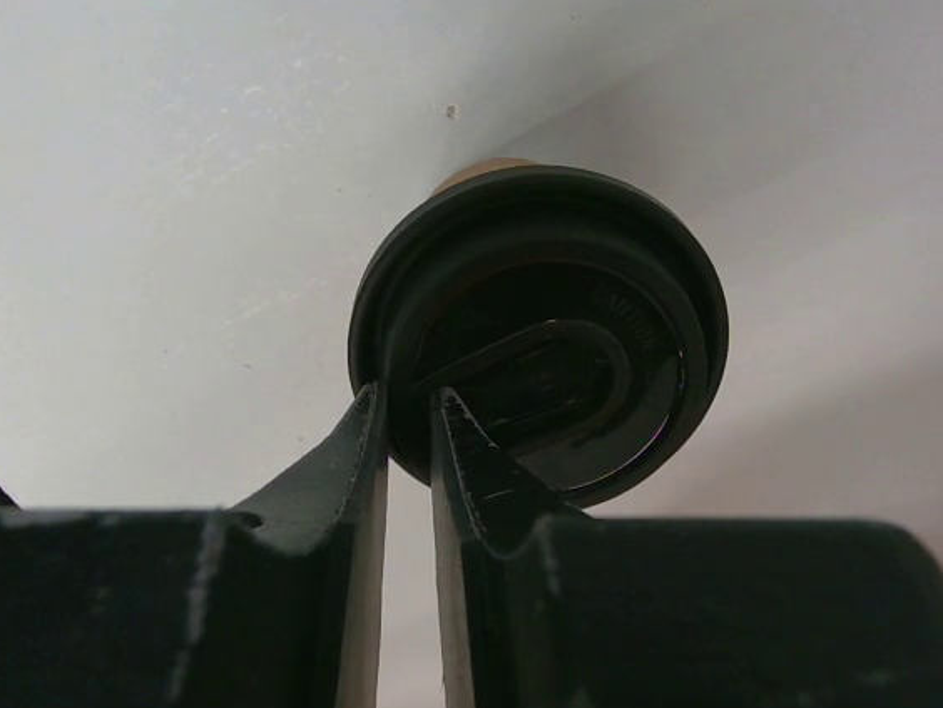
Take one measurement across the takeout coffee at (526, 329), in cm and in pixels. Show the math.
Real span ~ 8.2 cm
Opposite edges: (354, 303), (724, 359)
Span in pixels = sqrt((724 - 354)**2 + (359 - 303)**2) = 374 px
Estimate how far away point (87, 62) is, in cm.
21.6
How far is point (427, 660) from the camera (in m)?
0.327
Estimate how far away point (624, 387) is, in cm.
14.2
